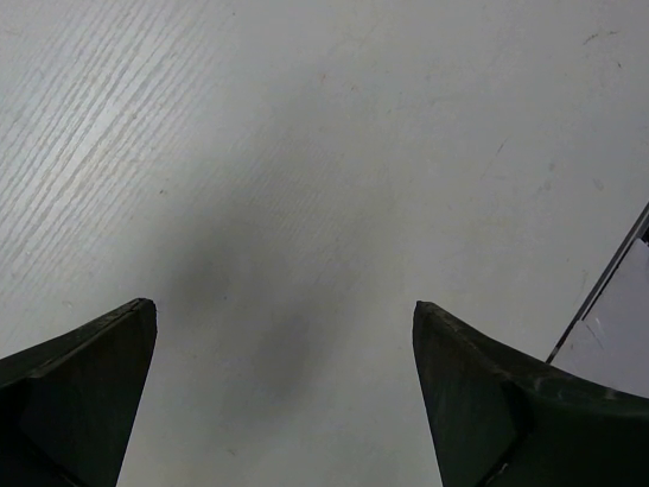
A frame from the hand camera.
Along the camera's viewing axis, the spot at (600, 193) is 40.5 centimetres out.
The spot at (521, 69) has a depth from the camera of 36.2 centimetres.
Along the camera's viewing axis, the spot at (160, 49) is 27.5 centimetres out.
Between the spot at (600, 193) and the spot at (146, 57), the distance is 37.0 centimetres.
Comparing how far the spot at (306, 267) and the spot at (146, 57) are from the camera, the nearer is the spot at (146, 57).
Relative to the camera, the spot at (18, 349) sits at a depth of 26.9 centimetres.
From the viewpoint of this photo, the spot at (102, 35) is 26.4 centimetres away.
